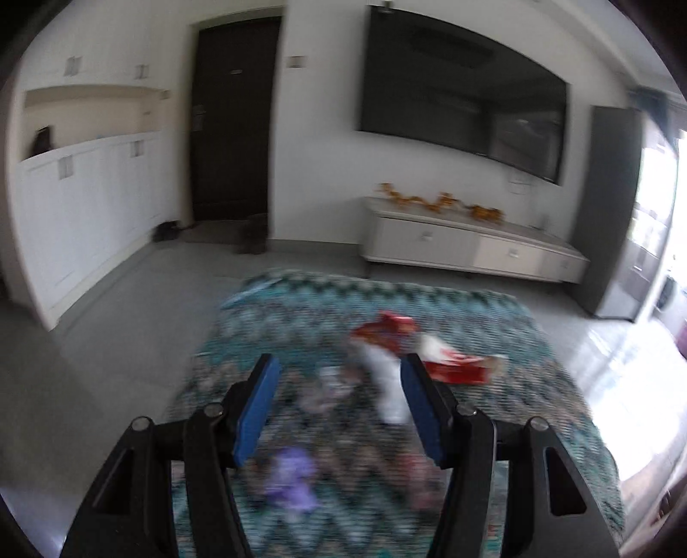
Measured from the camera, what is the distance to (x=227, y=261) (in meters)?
1.59

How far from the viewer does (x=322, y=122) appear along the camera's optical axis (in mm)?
1314

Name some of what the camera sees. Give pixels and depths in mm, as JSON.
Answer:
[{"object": "zigzag blanket", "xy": [537, 365], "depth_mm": 341}, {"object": "purple scrap", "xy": [292, 477], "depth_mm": 177}, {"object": "red wrappers", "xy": [455, 369], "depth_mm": 314}]

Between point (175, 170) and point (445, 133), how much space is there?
7.077 feet

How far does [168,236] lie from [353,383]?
2201 millimetres

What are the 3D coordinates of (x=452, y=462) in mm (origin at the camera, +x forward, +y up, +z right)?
(60, -51, 33)

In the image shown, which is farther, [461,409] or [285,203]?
[285,203]

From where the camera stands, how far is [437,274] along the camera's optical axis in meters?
1.59

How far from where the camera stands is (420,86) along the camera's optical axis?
112.4cm

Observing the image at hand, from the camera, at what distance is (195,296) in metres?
1.25

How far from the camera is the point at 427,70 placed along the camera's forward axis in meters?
1.06

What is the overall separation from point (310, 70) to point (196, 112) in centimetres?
128.0

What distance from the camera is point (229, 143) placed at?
6.145 ft

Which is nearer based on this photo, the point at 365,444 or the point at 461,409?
the point at 461,409

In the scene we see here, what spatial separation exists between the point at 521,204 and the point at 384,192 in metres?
1.08

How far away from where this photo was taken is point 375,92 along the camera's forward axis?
1.16 metres

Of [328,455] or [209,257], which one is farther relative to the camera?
[209,257]

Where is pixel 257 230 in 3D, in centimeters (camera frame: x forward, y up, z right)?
(177.6, 41.3, -58.3)
